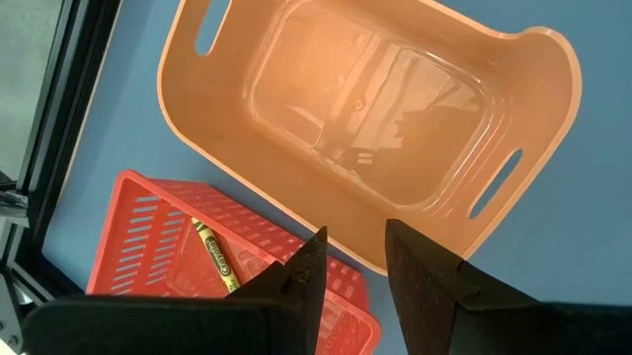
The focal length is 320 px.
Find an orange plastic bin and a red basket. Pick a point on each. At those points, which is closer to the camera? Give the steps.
Orange plastic bin: pixel (365, 104), depth ≈ 17.8 cm
Red basket: pixel (154, 262), depth ≈ 22.3 cm
Depths: 17.8 < 22.3
Answer: orange plastic bin
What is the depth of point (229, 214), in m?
0.184
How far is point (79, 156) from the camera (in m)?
0.255
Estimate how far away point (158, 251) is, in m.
0.220
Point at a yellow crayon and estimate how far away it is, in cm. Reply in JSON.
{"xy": [229, 277], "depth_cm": 21.9}
